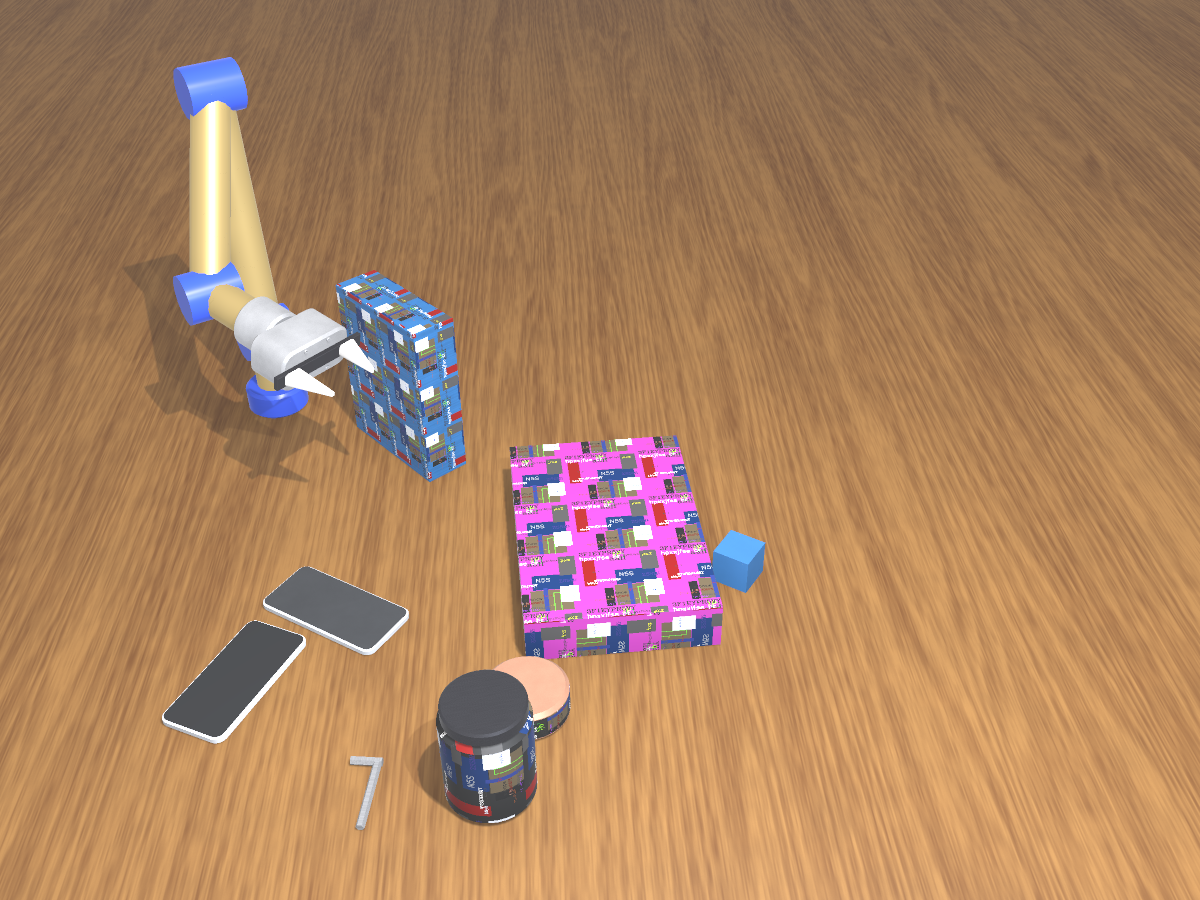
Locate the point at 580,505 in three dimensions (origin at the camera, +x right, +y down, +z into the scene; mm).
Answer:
(-22, 62, 1386)

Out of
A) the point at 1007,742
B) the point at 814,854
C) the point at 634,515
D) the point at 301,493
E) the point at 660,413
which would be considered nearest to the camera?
the point at 814,854

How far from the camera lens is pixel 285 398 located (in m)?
1.609

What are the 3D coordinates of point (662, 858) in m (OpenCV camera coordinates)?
(0.055, 0.357, 1.076)

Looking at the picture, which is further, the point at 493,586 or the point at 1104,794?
the point at 493,586

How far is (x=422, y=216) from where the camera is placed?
2.112 meters

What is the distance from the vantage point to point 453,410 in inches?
58.42

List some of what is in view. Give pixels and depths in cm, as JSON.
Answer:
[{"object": "hex key", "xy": [370, 785], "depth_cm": 113.3}, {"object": "block", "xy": [738, 561], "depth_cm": 132.8}]

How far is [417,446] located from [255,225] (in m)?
0.334

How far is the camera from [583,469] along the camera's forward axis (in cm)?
144.0

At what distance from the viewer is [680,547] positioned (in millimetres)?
1326

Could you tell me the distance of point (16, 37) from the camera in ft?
9.546

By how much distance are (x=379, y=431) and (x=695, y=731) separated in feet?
1.974

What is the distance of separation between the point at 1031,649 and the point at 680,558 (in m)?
0.374

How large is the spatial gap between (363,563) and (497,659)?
8.68 inches

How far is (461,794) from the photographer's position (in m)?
1.086

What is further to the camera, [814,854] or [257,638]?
[257,638]

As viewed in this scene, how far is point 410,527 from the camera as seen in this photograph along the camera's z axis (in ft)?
4.732
